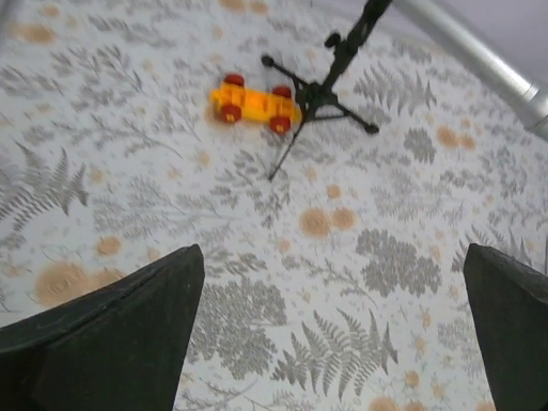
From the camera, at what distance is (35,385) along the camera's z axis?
73 millimetres

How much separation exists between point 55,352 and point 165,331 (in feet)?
0.150

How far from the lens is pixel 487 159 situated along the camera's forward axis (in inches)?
28.06

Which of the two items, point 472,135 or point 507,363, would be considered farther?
point 472,135

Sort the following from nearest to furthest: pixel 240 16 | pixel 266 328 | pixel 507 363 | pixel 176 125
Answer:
1. pixel 507 363
2. pixel 266 328
3. pixel 176 125
4. pixel 240 16

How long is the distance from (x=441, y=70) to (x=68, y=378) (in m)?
0.801

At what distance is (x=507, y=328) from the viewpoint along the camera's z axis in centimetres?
10.6

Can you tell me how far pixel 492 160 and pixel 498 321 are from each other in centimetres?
68.2

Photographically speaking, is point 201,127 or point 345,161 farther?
point 345,161

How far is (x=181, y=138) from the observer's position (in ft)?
1.880

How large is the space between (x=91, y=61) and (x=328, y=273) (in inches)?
15.03

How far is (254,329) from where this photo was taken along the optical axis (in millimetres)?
507

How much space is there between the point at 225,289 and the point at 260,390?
0.111m

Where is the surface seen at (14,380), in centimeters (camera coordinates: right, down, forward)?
(-3.5, 2.4, 6.9)

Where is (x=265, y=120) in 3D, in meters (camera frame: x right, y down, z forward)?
(-0.009, -0.111, 0.602)

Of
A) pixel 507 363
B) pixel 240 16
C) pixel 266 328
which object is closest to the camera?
pixel 507 363

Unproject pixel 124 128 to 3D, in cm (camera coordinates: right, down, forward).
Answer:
(-16.9, -8.9, 55.8)

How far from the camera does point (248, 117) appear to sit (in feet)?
1.979

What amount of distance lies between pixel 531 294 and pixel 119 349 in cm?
8.7

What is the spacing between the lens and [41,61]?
1.848 feet

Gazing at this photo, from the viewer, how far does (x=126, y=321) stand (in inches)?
3.97

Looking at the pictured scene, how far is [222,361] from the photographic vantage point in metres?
0.487

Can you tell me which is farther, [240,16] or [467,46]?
[240,16]
